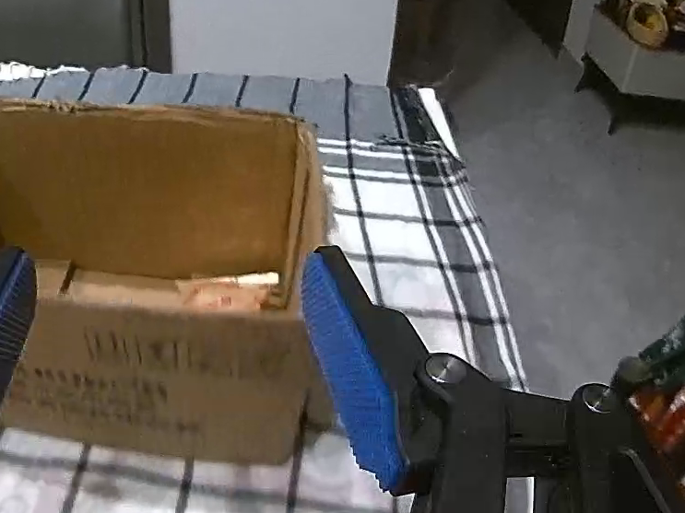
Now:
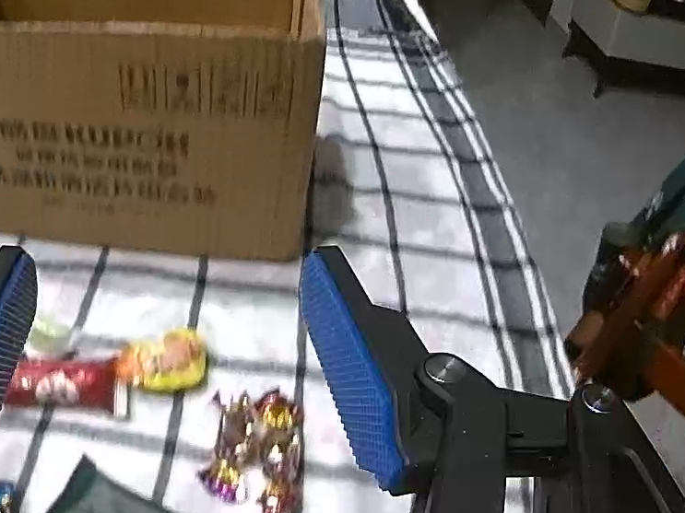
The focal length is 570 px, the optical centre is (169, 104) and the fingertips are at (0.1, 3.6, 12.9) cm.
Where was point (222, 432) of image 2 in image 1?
out of view
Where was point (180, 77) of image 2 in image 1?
[156, 344]
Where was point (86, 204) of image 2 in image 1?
[61, 417]
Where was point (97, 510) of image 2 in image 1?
out of view
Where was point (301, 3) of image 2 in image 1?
[304, 191]
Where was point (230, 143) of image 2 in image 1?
[212, 394]
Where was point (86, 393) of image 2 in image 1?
out of view
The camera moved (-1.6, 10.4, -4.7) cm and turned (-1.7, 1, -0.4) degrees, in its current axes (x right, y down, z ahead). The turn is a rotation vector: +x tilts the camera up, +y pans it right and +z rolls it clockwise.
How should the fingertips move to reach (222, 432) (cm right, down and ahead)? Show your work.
Match in image 1: out of view, so can't triangulate
Estimated depth ≈ 22.4 cm
Right of the camera ≈ 2.4 cm
Down from the camera ≈ 14.7 cm
Offset = (right, down, depth) - fingertips = (2.4, 14.7, 22.4) - (0.1, 3.6, 12.9) = (2.3, 11.1, 9.5) cm
Between the fingers? no
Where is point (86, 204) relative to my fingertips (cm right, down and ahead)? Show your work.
Match in image 1: (61, 417)
Lens distortion: too large to triangulate
Estimated depth ≈ 32.4 cm
Right of the camera = (x - centre x) * depth / focal length = (86 - 169) * 32.4 / 570 = -4.7 cm
Down from the camera = (y - centre y) * depth / focal length = (204 - 104) * 32.4 / 570 = 5.7 cm
Offset = (right, down, depth) - fingertips = (-4.7, 5.7, 32.4) - (0.1, 3.6, 12.9) = (-4.8, 2.1, 19.5) cm
Between the fingers? no
